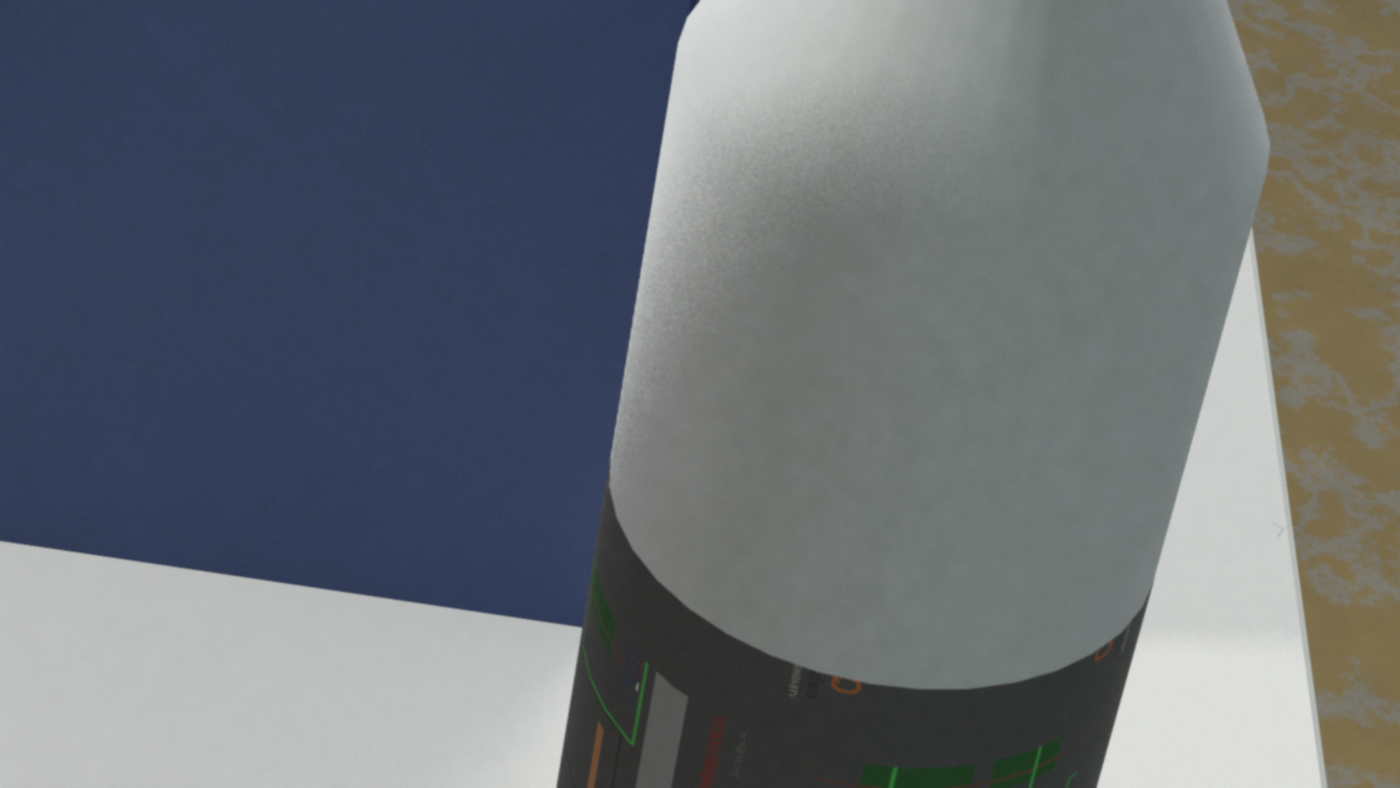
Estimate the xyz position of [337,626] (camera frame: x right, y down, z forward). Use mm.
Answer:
(-76, 49, 806)

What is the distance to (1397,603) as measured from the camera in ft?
7.297

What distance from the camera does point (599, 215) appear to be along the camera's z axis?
75.4cm

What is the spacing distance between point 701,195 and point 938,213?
40 mm

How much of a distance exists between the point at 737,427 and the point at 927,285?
4.3 cm

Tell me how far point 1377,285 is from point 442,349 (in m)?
1.778

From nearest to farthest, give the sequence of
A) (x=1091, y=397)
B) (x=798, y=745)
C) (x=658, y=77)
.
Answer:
(x=1091, y=397)
(x=798, y=745)
(x=658, y=77)

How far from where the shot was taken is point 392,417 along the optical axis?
78.7cm

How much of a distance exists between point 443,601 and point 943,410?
0.286 metres

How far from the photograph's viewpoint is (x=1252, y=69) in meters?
2.678

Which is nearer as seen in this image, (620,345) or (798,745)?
(798,745)

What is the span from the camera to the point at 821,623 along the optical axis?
0.572 m

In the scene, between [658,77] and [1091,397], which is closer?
[1091,397]

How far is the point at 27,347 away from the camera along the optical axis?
2.566ft

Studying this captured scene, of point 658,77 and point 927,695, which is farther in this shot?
point 658,77

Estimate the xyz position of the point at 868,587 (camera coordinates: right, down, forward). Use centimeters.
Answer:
(2.5, 2.8, 56.7)

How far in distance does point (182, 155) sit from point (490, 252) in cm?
6.3

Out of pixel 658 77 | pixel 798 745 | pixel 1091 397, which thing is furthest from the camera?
pixel 658 77

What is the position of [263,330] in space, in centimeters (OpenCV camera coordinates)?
(-8.8, -1.3, 77.6)

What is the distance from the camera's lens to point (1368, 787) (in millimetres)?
2092

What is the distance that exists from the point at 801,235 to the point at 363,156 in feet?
0.745

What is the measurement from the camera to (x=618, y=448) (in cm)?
59.9

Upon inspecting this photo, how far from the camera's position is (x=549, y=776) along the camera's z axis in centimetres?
77.9
